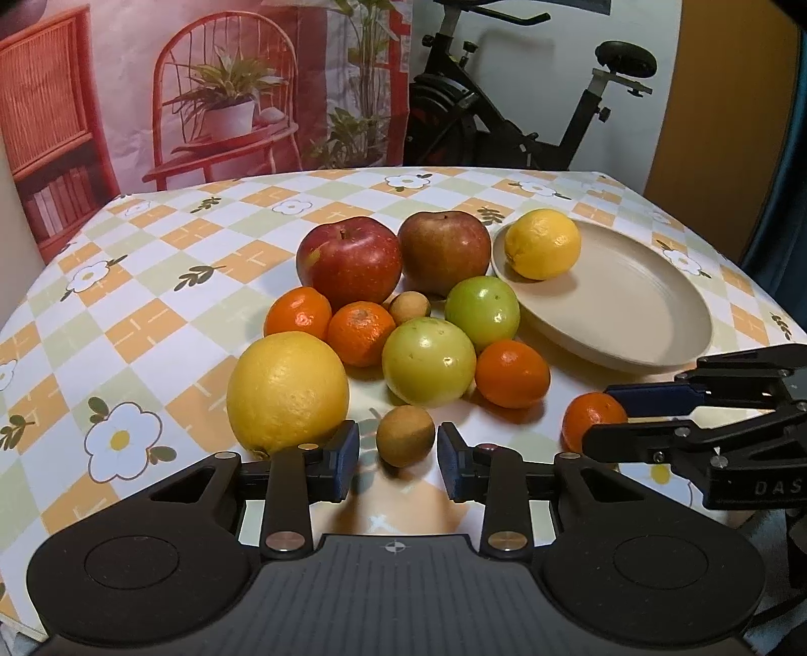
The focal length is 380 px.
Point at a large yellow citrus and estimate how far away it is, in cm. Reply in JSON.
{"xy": [287, 392], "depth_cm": 14.2}
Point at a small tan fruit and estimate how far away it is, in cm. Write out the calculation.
Location: (404, 436)
Edges: (405, 405), (405, 466)
Span in the image = 466 - 405 = 61 px
Real span: about 2.8 cm
Depth = focal length * real span / span in the image = 380 * 2.8 / 61 = 17.4 cm
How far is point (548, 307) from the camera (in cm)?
26.1
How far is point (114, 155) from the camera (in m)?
0.54
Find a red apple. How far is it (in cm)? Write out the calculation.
Location: (348, 260)
Edges: (297, 271), (400, 255)
Span in the image = sqrt((400 - 297)^2 + (271 - 255)^2) = 104 px
Real span: about 6.5 cm
Depth = focal length * real span / span in the image = 380 * 6.5 / 104 = 23.8 cm
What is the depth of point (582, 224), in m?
0.33
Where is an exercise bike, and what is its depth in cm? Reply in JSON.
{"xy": [447, 103], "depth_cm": 118.7}
